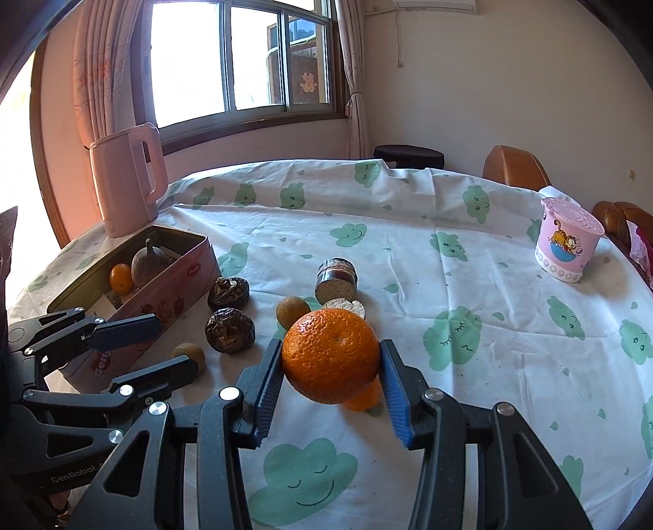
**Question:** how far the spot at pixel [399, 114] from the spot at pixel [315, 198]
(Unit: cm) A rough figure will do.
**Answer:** 226 centimeters.

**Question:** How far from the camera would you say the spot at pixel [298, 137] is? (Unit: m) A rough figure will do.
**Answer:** 1.63 meters.

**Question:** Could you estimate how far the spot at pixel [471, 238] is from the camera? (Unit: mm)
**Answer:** 293 millimeters.

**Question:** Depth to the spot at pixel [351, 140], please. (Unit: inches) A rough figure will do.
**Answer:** 81 inches.

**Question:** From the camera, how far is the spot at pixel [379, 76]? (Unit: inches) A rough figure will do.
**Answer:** 71 inches.

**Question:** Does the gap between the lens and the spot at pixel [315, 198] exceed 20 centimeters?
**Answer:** Yes.

